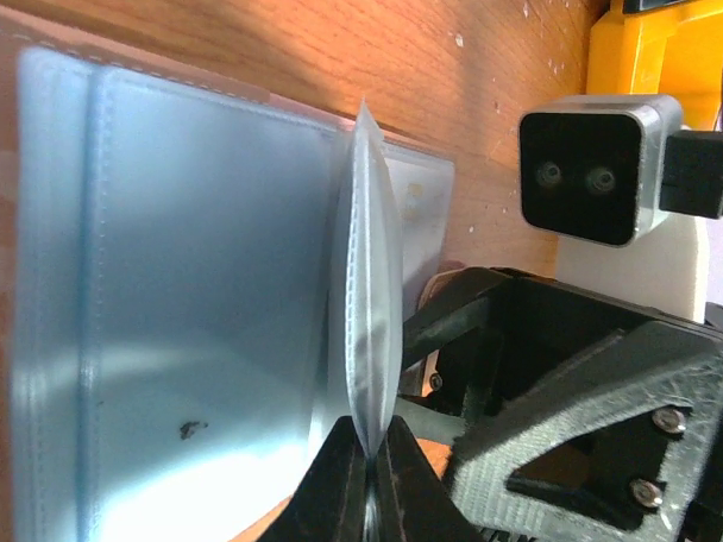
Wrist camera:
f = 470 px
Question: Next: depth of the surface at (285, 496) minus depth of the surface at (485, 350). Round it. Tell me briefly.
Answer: Close to -0.04 metres.

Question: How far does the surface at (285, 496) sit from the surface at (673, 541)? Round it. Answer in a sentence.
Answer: My estimate is 0.10 metres.

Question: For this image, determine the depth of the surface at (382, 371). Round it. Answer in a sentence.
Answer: The camera is 0.09 metres from the surface at (382, 371).

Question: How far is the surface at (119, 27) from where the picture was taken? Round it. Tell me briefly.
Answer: Approximately 0.07 metres.

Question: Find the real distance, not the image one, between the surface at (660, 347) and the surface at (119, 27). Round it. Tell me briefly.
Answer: Roughly 0.13 metres in a straight line.

